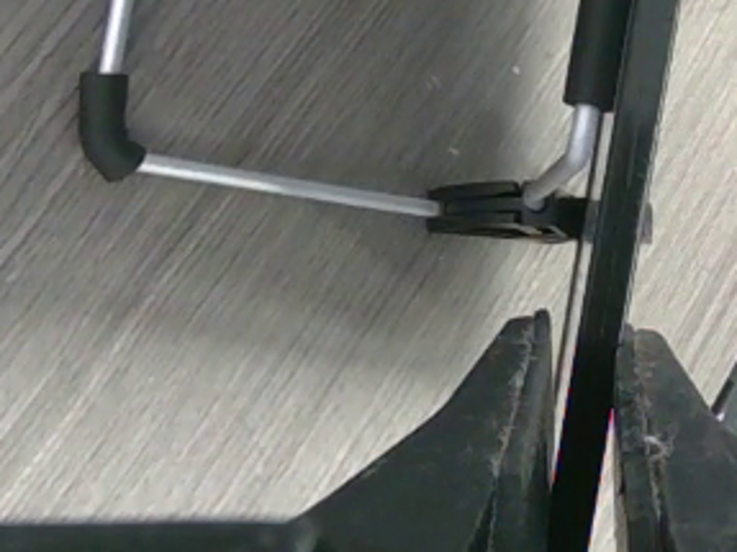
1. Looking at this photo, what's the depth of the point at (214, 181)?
29.7 cm.
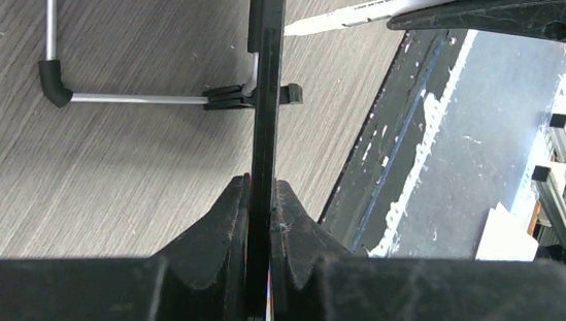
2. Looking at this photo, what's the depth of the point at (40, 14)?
22.2 cm.
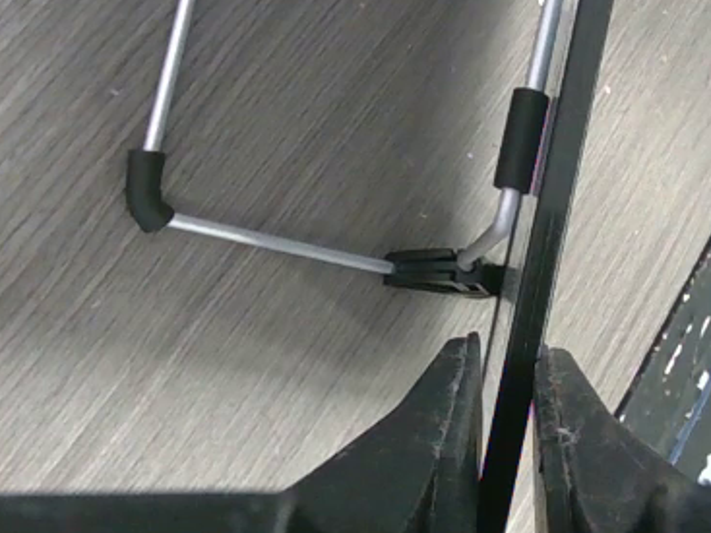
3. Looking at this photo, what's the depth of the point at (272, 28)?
29.7 cm.
